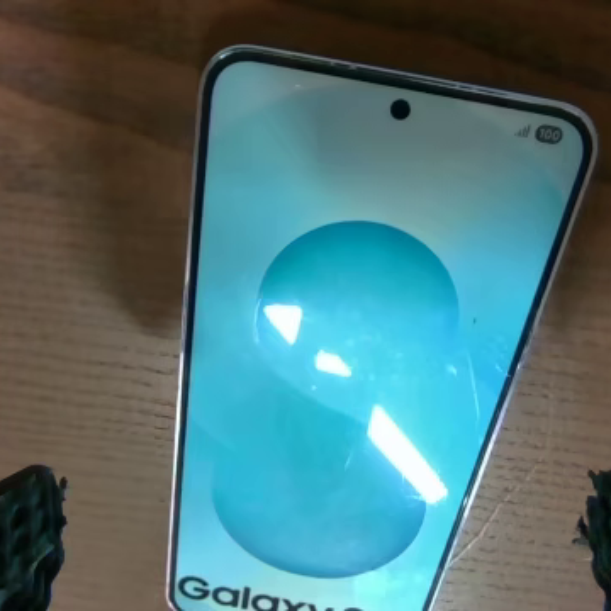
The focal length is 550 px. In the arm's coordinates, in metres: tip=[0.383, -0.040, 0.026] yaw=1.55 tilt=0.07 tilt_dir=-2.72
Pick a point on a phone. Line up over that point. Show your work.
Phone: at (391, 180)
Going straight down, the gripper lands at: (321, 413)
Error right in the image ≈ 0.012 m
Error up in the image ≈ 0.051 m
Image right, in the arm's axes = (cos(yaw), sin(yaw)) = (cos(1.55), sin(1.55)) = (0.021, 1.000)
Image up, in the arm's axes = (-sin(yaw), cos(yaw)) = (-1.000, 0.021)
Move = error right * image right + error up * image up = 0.012 * (0.021, 1.000) + 0.051 * (-1.000, 0.021) = (-0.051, 0.013) m
New position = tip + move = (0.383, -0.040) + (-0.051, 0.013) = (0.332, -0.027) m
Length of the move = sqrt((-0.051)^2 + 0.013^2) = 0.053 m
Already lined up (within 0.02 m)? 0.053 >= 0.02, so no
